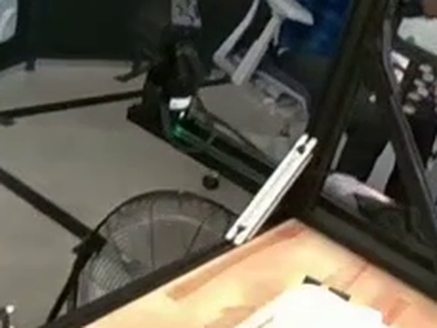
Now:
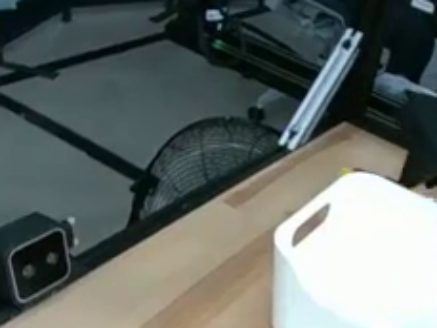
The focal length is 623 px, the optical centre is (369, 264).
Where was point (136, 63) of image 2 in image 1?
[96, 120]
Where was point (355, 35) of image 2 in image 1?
[310, 141]
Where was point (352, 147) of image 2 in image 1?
[298, 246]
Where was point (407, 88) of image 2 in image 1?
[356, 190]
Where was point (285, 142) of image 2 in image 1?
[232, 236]
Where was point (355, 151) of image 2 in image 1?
[301, 250]
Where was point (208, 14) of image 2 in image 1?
[172, 102]
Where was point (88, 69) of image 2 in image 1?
[46, 121]
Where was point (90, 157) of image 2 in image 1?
[36, 210]
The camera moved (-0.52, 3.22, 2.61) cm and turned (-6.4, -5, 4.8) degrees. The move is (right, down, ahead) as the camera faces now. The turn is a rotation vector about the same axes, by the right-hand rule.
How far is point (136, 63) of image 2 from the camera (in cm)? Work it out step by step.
Match in image 1: (96, 120)
Lens distortion: small
Without the rotation = (96, 120) rotated by (6.4, 5, -4.8) degrees = (138, 72)
Disparity in y = 72 − 63 = 9 px, too small to triangulate
Estimated depth ≈ 265.6 cm
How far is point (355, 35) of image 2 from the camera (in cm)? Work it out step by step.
Match in image 1: (310, 141)
Lens distortion: small
Without the rotation = (310, 141) rotated by (6.4, 5, -4.8) degrees = (350, 71)
Disparity in y = 71 − 35 = 36 px
Pixels from centre = 71 − 264 = -193 px
Depth = (focal length × move down − pixels from centre × move ahead) / disparity = (623 × 3.22 − (-193) × 2.61) / 36 = (2006.06 − (-503.73)) / 36 = 2509.79 / 36 = 69.7 cm
